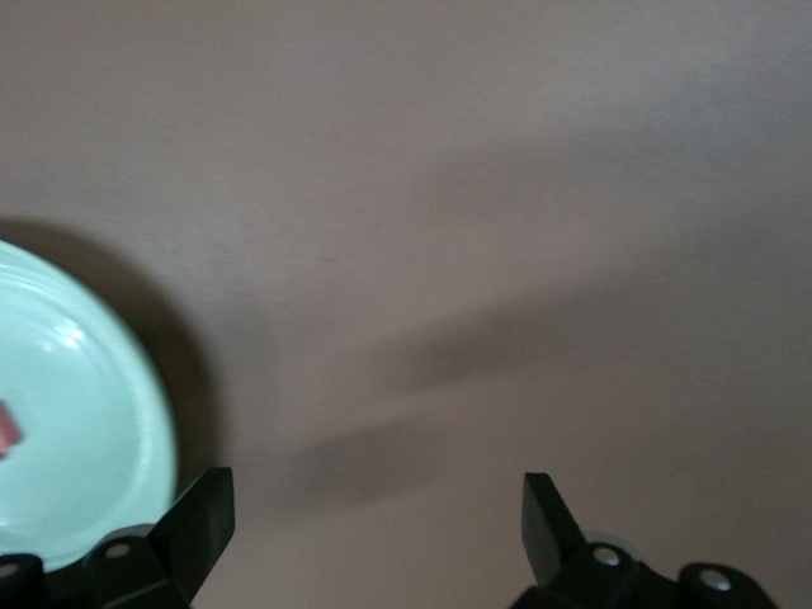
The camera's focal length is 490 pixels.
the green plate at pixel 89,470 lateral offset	Left: 15 cm.
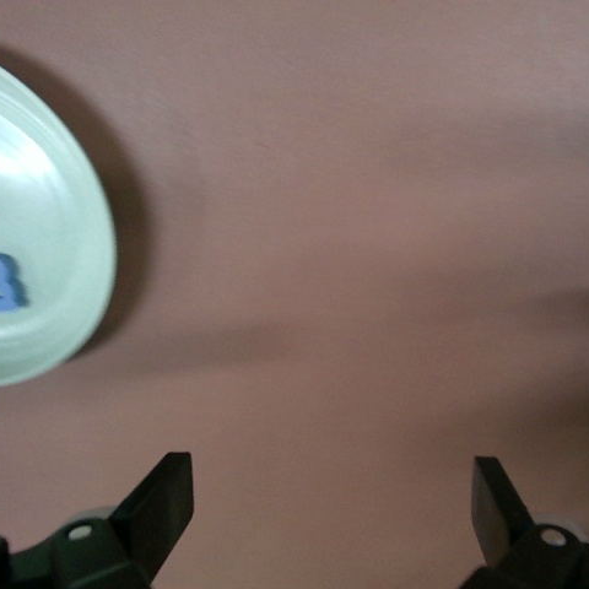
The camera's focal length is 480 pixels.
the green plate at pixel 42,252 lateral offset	Left: 19 cm.
